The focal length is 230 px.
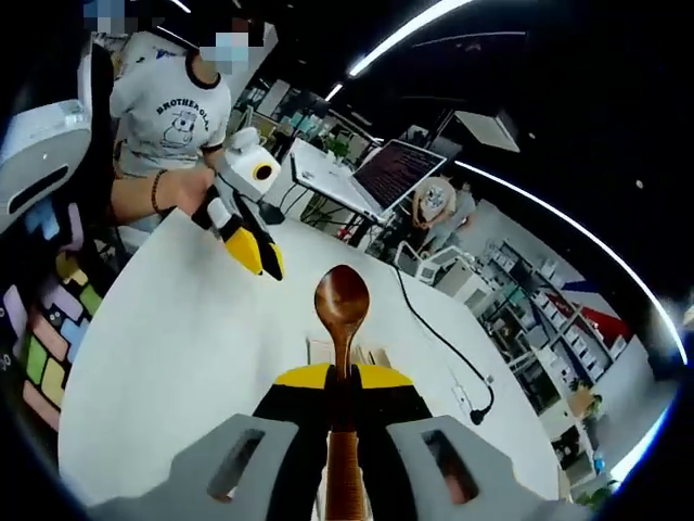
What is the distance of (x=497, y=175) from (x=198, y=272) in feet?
16.394

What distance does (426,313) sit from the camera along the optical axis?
24.37 inches

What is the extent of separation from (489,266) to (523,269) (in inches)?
75.07

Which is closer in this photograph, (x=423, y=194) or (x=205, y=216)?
(x=205, y=216)

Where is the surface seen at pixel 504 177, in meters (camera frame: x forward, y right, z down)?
(3.452, 3.154, -1.612)

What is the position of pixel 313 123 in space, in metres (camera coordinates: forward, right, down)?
(3.516, -0.521, -2.417)

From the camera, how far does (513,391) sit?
1.777 ft

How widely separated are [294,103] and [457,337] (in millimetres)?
4239

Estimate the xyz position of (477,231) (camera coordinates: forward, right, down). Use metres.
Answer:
(5.179, 3.475, -0.729)

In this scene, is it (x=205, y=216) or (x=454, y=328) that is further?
(x=454, y=328)

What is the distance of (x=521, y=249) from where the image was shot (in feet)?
13.443

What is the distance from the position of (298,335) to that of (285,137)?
13.397 feet

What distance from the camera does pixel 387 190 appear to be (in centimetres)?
62.9

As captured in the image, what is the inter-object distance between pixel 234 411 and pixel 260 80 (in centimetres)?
597.2

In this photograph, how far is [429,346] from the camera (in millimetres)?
468

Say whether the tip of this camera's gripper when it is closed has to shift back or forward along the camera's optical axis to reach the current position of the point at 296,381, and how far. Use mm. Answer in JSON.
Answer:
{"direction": "back", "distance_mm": 43}

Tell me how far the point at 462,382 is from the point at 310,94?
13.901ft

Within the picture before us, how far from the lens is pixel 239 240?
0.217 meters

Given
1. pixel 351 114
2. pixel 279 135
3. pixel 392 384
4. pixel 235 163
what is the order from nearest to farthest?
pixel 392 384
pixel 235 163
pixel 279 135
pixel 351 114

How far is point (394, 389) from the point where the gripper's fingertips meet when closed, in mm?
49

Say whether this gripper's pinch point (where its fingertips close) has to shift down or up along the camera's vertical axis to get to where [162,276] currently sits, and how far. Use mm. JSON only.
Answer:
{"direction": "up", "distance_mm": 36}

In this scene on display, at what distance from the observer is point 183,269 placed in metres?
0.240

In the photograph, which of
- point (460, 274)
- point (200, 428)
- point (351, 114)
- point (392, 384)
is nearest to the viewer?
point (392, 384)

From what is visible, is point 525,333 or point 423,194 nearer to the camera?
point 423,194

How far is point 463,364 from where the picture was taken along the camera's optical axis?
1.628ft

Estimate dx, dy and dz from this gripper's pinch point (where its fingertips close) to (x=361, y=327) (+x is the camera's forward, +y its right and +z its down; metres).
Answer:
(0.257, 0.020, 0.061)

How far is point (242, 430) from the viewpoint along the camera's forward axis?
1.92 inches
